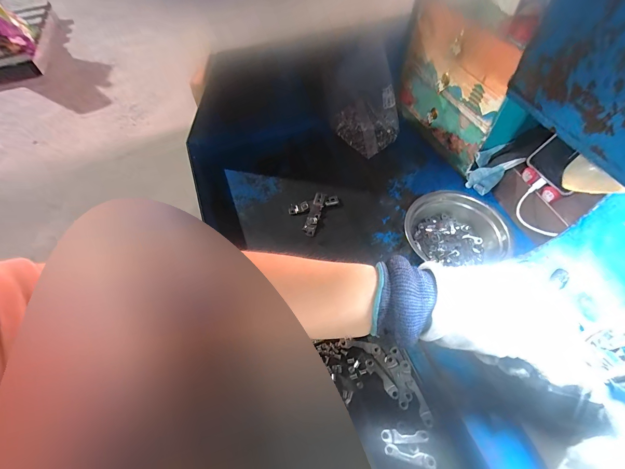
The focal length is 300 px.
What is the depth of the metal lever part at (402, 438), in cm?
29.6
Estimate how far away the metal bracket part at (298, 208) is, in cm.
53.3
